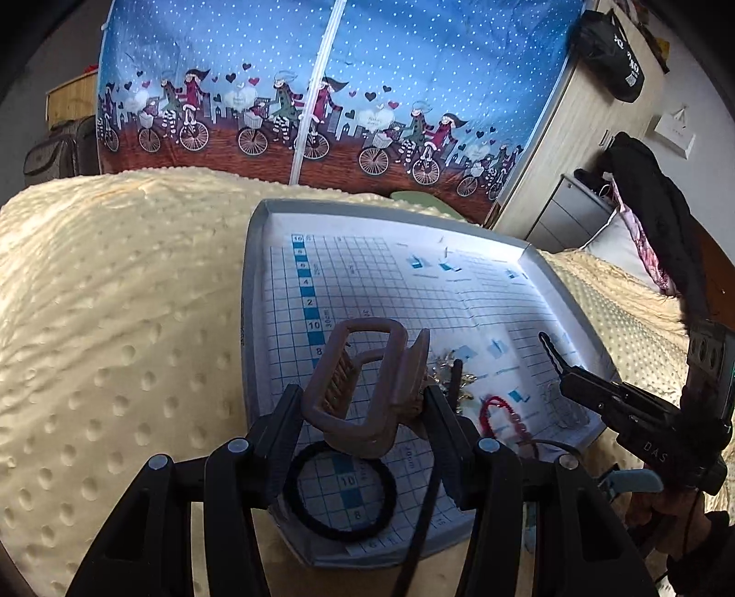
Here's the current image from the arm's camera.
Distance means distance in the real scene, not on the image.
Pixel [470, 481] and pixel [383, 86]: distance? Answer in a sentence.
The straight-line distance between pixel [470, 481] and pixel [383, 86] is 0.839 m.
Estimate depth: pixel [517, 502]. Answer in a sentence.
The z-distance from the camera to pixel [517, 502] is 0.052 m.
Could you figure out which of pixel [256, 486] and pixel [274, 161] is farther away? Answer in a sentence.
Of pixel [256, 486] and pixel [274, 161], the one farther from the camera is pixel [274, 161].
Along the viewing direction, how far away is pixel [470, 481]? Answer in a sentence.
The z-distance from the camera to pixel [470, 481] is 0.068 m.
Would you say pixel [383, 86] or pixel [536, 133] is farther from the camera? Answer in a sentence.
From the camera's viewpoint, the farther of pixel [383, 86] and pixel [536, 133] is pixel [536, 133].
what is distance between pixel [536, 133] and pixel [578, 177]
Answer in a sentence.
Measured in 3D, the distance from pixel [536, 133] to pixel [578, 177] is 0.298 m.
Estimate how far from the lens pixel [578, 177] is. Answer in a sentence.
Pixel [578, 177] appears at a camera distance of 0.846 m.
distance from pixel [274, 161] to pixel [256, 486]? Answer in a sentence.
As the crow flies, pixel [274, 161] to pixel [256, 486] is 0.871 m.
